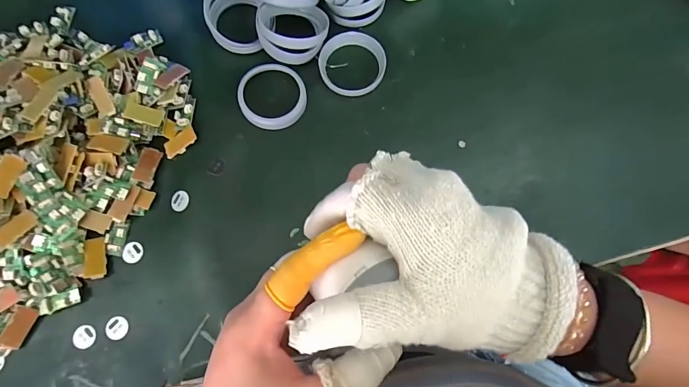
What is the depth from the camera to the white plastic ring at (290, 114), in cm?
33.1
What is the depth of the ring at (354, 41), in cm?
33.9
